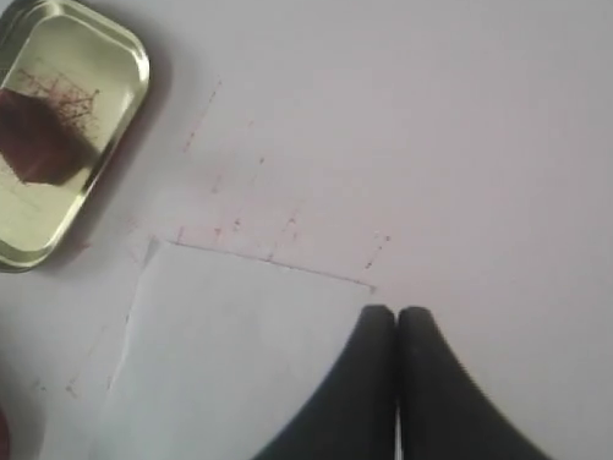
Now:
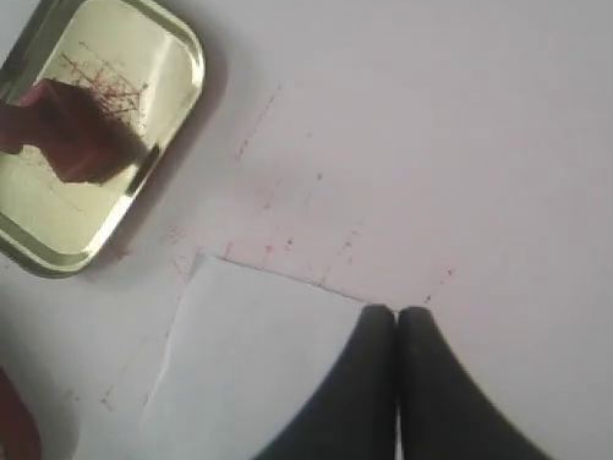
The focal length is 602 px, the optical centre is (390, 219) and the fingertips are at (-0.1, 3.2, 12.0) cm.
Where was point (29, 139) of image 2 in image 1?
out of view
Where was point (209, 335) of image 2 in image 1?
[166, 317]
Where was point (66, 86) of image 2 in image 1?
[25, 97]
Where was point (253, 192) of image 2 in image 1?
[201, 179]
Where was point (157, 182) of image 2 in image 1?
[110, 178]
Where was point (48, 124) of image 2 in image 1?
[6, 128]
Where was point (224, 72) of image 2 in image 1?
[170, 74]
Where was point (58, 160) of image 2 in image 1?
[18, 162]
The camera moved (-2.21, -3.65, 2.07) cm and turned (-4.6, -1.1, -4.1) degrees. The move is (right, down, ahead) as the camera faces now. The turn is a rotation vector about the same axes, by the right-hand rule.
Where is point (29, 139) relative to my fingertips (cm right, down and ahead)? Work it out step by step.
In image 1: out of view, so can't triangulate
Estimated depth ≈ 26.4 cm
Right of the camera ≈ -15.7 cm
Down from the camera ≈ -3.4 cm
Offset = (right, down, depth) − fingertips = (-15.7, -3.4, 26.4) − (-0.1, 3.2, 12.0) = (-15.6, -6.6, 14.4) cm
Would closing now pinch that exact spot? no
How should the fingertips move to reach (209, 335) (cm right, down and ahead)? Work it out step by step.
In image 1: (166, 317)
Lens distortion: small
Corrected for the turn = (166, 317) rotated by (4.6, 1.1, 4.1) degrees = (176, 252)
Disparity in y = 252 − 335 = -83 px
Pixels from centre = 252 − 219 = 33 px
Depth = (focal length × move down − pixels from centre × move ahead) / disparity = (602 × (-3.65) − 33 × 2.07) / (-83) = (-2197.3 − 68.31) / (-83) = -2265.61 / (-83) = 27.3 cm
Right of the camera = (x − centre x) × depth / focal length = (209 − 390) × 27.3 / 602 = -8.2 cm
Down from the camera = (y − centre y) × depth / focal length = (335 − 219) × 27.3 / 602 = 5.3 cm
Offset = (right, down, depth) − fingertips = (-8.2, 5.3, 27.3) − (-0.1, 3.2, 12.0) = (-8.1, 2.1, 15.3) cm
Would closing now pinch that exact spot? no
